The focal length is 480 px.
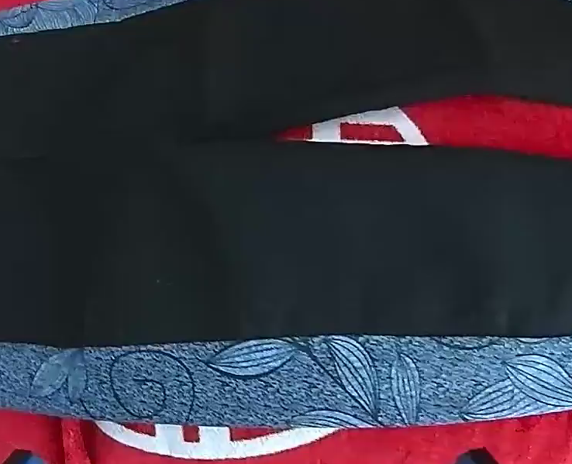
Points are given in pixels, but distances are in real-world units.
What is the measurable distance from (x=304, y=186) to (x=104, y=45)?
221 mm

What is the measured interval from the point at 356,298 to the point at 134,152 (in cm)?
16.7

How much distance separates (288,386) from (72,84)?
274mm

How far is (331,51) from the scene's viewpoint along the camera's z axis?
0.32m

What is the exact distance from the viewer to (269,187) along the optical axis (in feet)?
0.89

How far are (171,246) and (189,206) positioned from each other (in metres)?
0.03

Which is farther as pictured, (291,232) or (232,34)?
(232,34)

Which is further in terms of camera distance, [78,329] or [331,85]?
[331,85]

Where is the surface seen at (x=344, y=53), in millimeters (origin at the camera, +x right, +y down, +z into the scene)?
(42, -128, 322)

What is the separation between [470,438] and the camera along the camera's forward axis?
10.23 inches

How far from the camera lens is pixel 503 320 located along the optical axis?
257 millimetres

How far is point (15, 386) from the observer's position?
0.830 feet

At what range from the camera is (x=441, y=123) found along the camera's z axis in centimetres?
30.7

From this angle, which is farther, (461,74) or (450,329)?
(461,74)

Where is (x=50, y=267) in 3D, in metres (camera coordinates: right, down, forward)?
(-0.145, 0.018, 0.270)

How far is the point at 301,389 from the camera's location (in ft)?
0.84

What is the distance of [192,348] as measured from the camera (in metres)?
0.25

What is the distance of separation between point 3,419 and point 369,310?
0.26 m

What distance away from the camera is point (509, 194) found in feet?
0.90

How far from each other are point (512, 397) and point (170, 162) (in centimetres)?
25.3

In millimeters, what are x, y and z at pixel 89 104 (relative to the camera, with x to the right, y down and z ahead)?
(-141, -99, 324)
